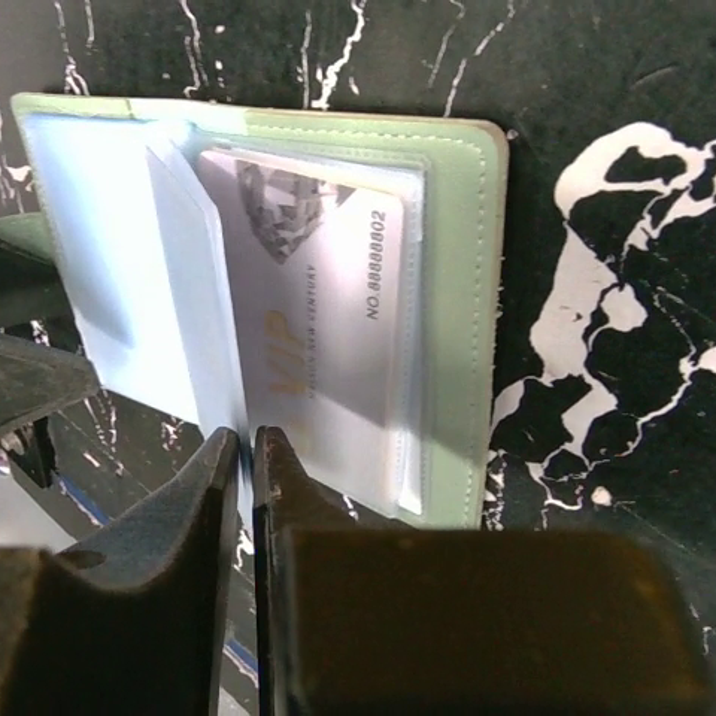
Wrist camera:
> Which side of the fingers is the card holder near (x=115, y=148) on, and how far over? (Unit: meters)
0.035 left
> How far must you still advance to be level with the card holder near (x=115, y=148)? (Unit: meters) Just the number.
0.075
